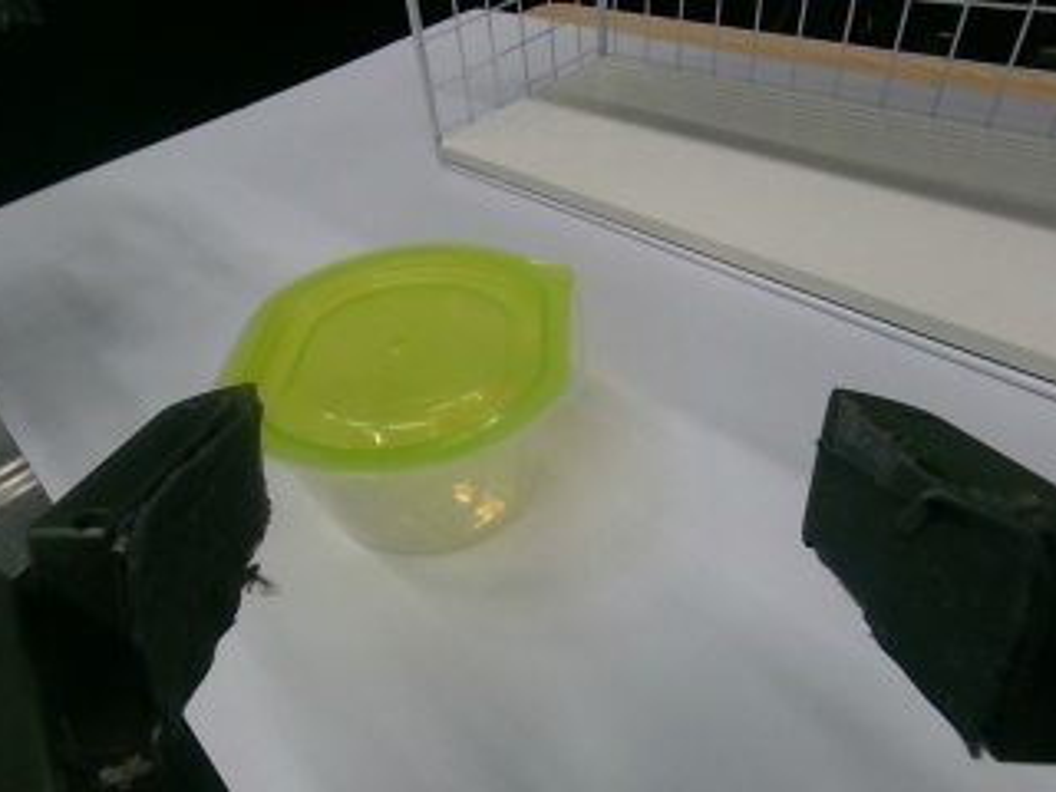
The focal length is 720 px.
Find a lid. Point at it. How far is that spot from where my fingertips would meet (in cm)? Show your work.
Where the fingertips would meet: at (520, 437), depth ≈ 11.2 cm
Lid: at (404, 354), depth ≈ 21.6 cm
Forward = object depth - fingertip depth = 21.6 - 11.2 = 10.4 cm
Right of the fingertips ≈ -2.7 cm
Down from the fingertips ≈ -1.9 cm
Distance = sqrt(forward^2 + right^2 + down^2) = sqrt(10.4^2 + (-2.7)^2 + (-1.9)^2) = 10.9 cm
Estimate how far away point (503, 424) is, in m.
0.186
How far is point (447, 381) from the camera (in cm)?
20.4
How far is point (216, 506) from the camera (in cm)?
8.1
